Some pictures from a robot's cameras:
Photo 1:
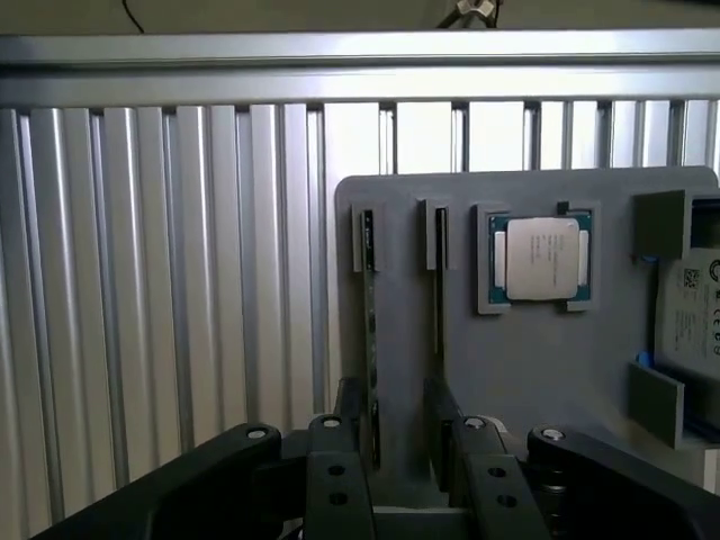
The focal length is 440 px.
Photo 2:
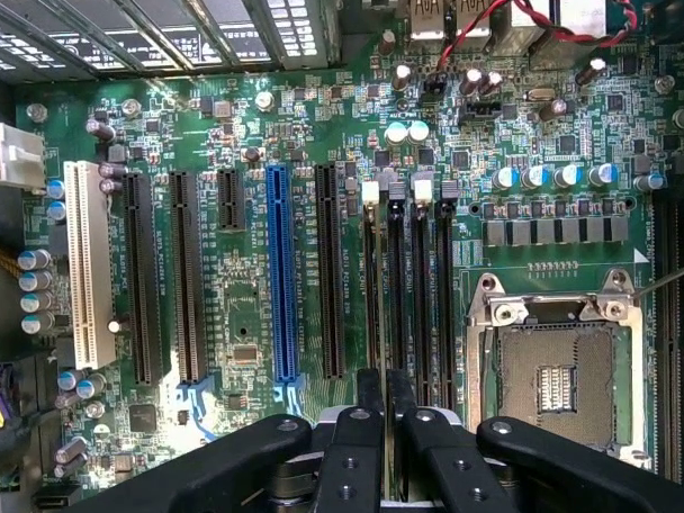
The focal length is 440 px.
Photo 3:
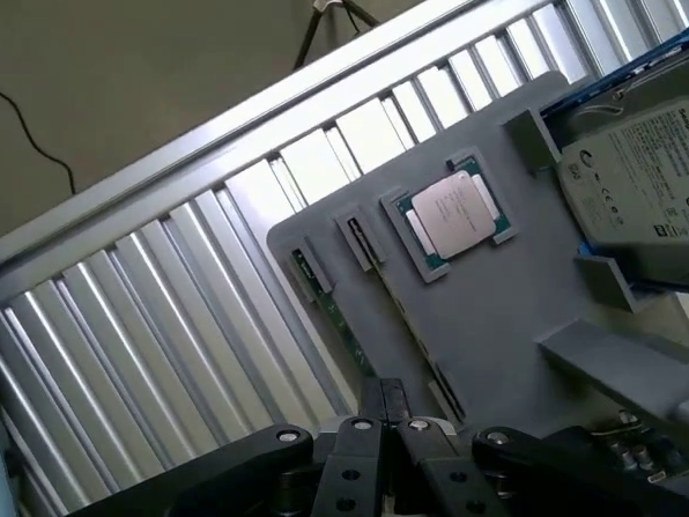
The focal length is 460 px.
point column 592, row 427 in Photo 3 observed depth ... 282mm
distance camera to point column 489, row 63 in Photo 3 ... 282mm
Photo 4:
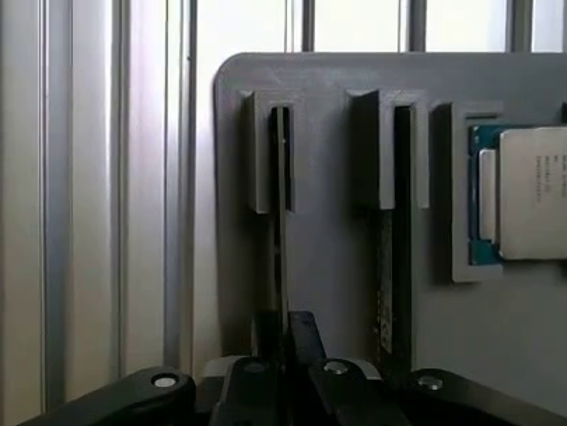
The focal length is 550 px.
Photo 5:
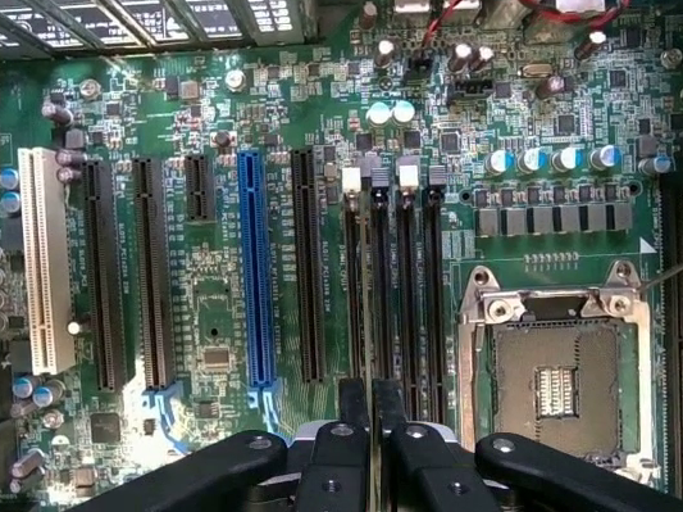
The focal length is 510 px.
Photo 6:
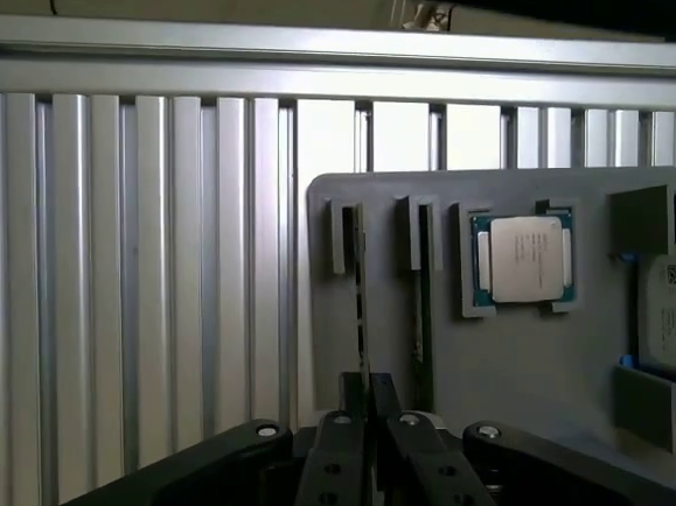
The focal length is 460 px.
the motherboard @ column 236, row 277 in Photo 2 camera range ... 196mm
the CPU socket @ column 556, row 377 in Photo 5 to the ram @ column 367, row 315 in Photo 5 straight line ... 80mm
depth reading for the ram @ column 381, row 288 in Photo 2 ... 190mm
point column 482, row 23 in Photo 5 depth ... 195mm
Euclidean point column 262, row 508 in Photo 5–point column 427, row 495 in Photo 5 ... 34mm
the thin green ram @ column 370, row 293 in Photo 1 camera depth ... 231mm
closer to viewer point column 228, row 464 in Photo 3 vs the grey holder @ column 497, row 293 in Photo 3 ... point column 228, row 464 in Photo 3
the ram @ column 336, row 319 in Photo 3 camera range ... 269mm
